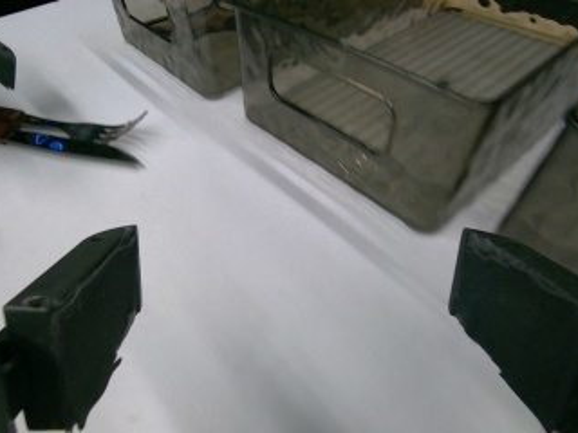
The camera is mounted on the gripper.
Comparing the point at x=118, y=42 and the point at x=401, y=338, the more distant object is the point at x=118, y=42.
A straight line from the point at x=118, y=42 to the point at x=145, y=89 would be 9.7 cm long.
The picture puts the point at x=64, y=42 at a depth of 35.7 cm.
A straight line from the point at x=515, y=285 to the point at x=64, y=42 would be 42.0 cm long.
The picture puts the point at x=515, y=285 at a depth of 8.0 cm.
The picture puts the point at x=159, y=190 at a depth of 22.6 cm.
